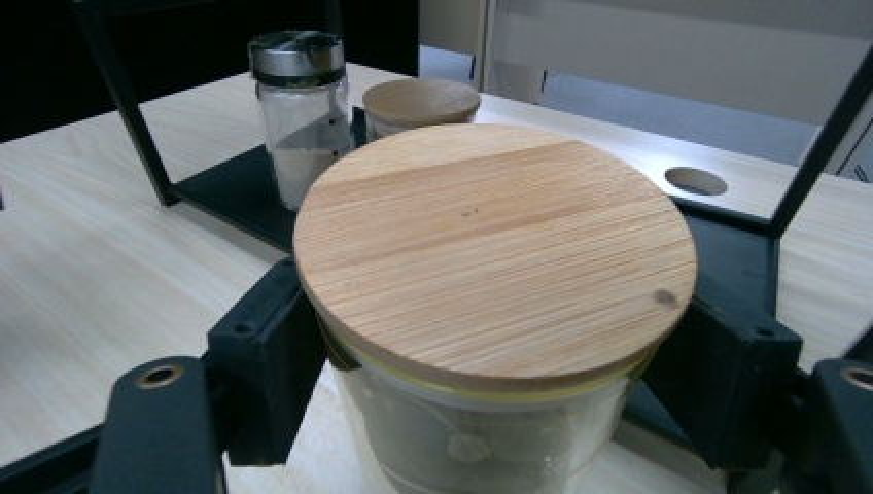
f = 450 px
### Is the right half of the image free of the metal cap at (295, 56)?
yes

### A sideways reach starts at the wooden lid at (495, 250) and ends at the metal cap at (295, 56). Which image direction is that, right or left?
left

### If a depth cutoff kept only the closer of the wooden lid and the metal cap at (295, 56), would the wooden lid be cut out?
no

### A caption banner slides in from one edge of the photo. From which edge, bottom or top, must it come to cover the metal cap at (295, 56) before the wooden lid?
top

